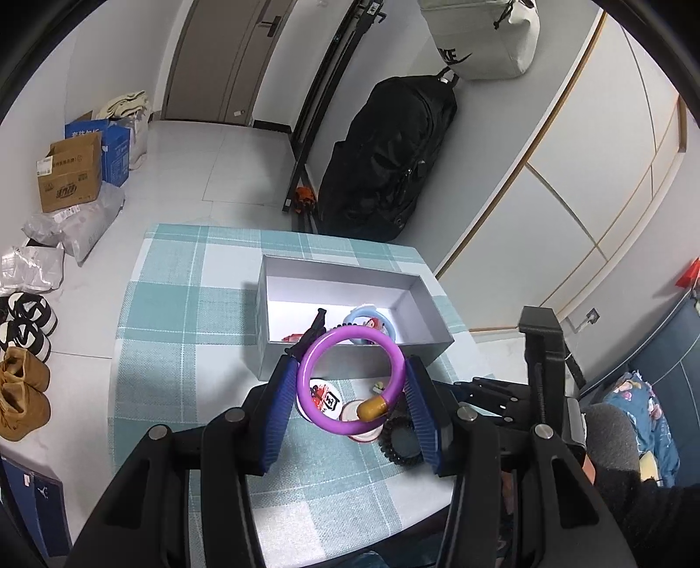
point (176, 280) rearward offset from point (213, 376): 45 millimetres
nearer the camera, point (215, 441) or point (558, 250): point (215, 441)
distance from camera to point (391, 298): 332 millimetres
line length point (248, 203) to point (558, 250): 1268 millimetres
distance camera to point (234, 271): 293 millimetres
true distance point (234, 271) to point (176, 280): 70 millimetres
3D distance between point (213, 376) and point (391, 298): 222 millimetres
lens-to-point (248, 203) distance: 1138 millimetres
